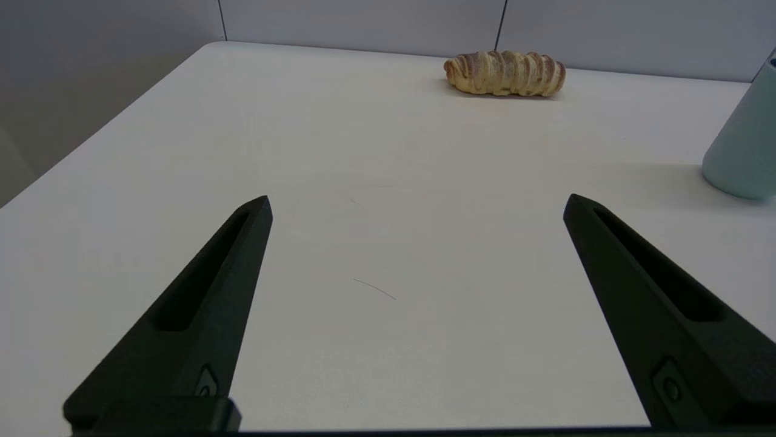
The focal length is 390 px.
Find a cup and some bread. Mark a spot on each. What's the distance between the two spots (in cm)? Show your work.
Cup: at (742, 146), depth ≈ 33.4 cm
Bread: at (505, 73), depth ≈ 46.8 cm
Difference across the image ≈ 20.1 cm
Depth difference = 46.8 - 33.4 = 13.4 cm
Distance = √(difference across the image² + depth difference²) = √(20.1² + 13.4²) = 24.2 cm
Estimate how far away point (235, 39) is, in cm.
57.7
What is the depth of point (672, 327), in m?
0.075
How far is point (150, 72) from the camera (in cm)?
60.0
